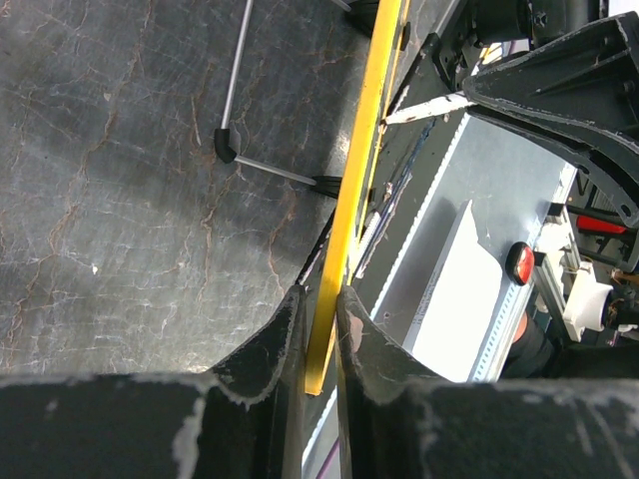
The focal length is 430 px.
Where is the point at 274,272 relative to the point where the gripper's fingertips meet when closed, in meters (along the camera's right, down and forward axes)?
(-0.040, 0.010, 0.226)

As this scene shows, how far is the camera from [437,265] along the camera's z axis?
1.699 ft

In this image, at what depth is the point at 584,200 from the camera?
3882mm

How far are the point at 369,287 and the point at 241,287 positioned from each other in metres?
0.169

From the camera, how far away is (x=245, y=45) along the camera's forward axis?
1.041 ft

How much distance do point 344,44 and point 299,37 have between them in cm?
5.5

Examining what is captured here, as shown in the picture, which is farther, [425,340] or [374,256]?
[425,340]

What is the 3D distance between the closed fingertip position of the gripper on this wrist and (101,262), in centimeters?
18.6

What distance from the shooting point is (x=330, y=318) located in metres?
0.133

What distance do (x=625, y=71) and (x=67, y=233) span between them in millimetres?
319

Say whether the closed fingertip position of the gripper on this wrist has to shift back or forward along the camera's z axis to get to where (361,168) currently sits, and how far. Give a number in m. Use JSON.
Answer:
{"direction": "back", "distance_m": 0.019}

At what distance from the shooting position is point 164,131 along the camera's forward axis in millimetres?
286

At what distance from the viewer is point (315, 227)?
400 mm

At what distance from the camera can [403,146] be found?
475 mm

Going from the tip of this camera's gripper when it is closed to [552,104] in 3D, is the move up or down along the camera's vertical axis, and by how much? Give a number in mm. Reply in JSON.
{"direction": "up", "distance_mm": 92}

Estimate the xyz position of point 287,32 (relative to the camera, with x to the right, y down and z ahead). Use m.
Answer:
(-0.025, -0.164, 0.340)

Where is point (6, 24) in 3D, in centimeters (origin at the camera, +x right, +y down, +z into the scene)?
(-15.9, -11.0, 22.1)

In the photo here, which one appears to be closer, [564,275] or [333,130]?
[333,130]

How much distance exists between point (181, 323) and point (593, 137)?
289mm

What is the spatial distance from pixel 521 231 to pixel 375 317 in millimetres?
410

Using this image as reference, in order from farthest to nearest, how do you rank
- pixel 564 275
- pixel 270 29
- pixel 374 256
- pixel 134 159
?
pixel 564 275 → pixel 374 256 → pixel 270 29 → pixel 134 159

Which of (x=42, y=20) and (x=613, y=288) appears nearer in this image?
(x=42, y=20)

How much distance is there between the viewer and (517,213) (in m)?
0.728

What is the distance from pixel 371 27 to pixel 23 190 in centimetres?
31.2

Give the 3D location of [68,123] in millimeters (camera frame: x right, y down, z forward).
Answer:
(-144, -67, 248)

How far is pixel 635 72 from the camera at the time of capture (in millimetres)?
208

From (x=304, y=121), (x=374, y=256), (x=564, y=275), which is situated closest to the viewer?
(x=304, y=121)
